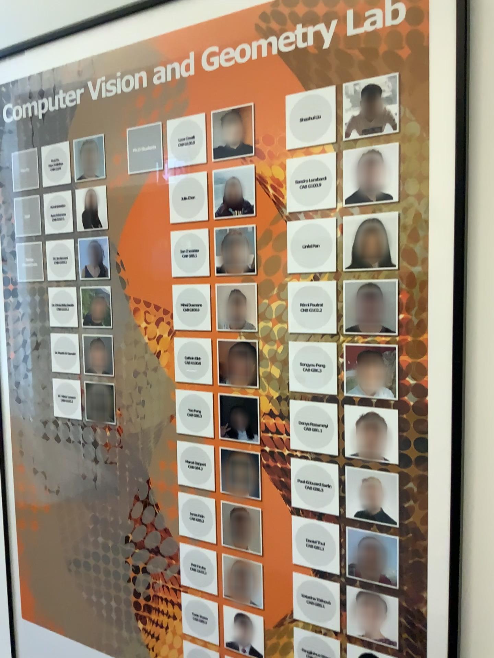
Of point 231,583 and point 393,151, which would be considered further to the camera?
point 231,583

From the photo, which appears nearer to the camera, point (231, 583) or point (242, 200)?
point (242, 200)

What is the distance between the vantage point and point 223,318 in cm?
87

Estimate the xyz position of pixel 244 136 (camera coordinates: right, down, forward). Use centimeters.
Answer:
(0, -28, 83)

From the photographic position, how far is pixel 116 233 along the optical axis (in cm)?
96

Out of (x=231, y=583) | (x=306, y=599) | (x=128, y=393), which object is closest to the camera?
(x=306, y=599)

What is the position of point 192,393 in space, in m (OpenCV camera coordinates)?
(-0.09, 0.12, 0.90)

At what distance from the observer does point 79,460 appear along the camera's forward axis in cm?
105

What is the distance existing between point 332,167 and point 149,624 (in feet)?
2.79

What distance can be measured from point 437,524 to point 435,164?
1.53 ft

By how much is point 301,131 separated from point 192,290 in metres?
0.30

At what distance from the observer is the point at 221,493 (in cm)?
89

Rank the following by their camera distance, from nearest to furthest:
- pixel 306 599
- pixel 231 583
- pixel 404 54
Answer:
1. pixel 404 54
2. pixel 306 599
3. pixel 231 583

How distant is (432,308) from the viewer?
0.70m

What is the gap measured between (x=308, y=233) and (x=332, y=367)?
19 cm

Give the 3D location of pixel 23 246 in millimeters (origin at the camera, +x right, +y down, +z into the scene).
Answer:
(-444, -150, 1095)

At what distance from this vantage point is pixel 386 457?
2.47ft

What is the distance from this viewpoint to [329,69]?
29.7 inches

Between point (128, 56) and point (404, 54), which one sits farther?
point (128, 56)

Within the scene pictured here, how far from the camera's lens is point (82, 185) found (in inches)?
39.3

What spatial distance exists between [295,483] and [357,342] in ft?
0.78

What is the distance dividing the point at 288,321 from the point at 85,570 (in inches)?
26.2

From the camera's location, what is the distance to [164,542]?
3.14 ft
